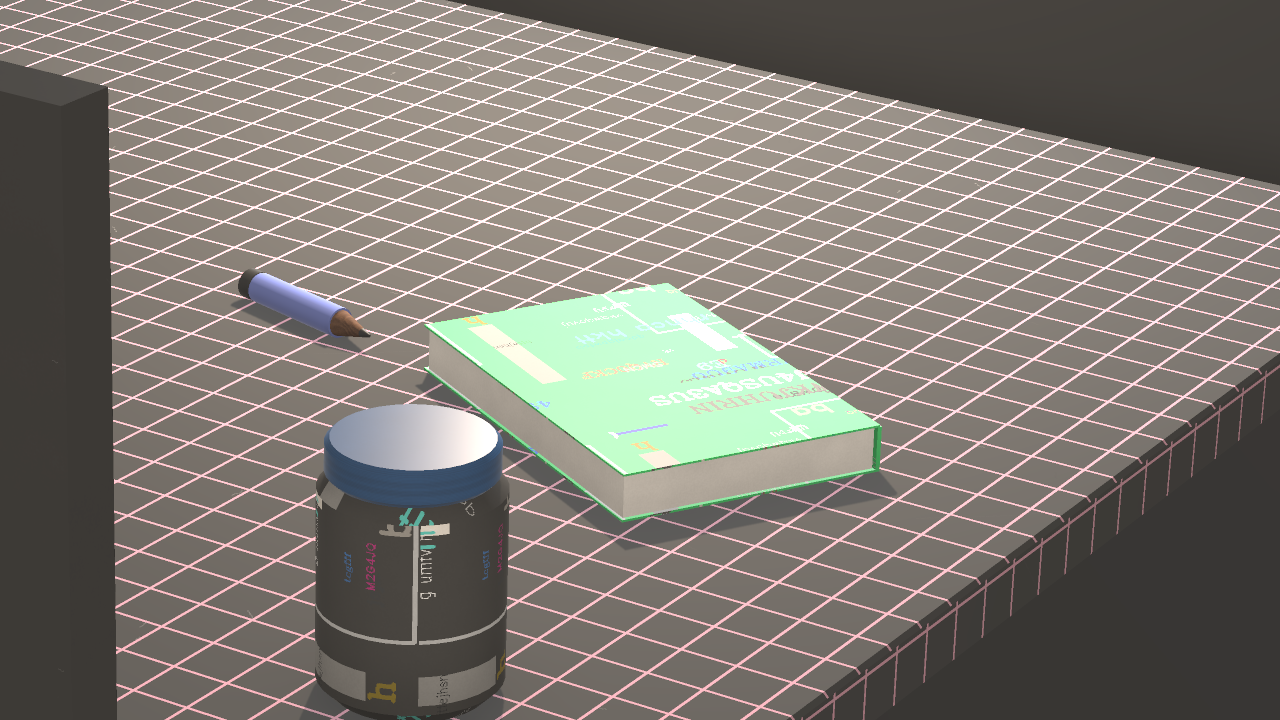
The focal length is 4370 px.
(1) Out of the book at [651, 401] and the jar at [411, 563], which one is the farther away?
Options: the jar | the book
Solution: the book
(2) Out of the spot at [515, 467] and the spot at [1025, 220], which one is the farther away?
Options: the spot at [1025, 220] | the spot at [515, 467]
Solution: the spot at [1025, 220]
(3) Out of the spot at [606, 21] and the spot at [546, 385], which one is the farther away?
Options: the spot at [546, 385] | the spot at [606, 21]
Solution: the spot at [606, 21]
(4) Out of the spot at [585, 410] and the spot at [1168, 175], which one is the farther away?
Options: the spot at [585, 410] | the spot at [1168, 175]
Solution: the spot at [1168, 175]
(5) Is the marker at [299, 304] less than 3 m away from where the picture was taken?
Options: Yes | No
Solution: Yes
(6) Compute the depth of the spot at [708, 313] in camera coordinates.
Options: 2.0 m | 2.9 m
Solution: 2.0 m
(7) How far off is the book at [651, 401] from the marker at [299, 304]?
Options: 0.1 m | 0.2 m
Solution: 0.2 m
